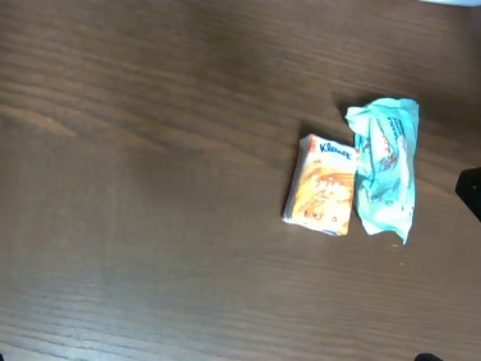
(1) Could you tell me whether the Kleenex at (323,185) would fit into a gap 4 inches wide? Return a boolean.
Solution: true
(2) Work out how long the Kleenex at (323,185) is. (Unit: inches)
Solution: about 2.9 inches
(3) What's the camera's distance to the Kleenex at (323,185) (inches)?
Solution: about 13.1 inches
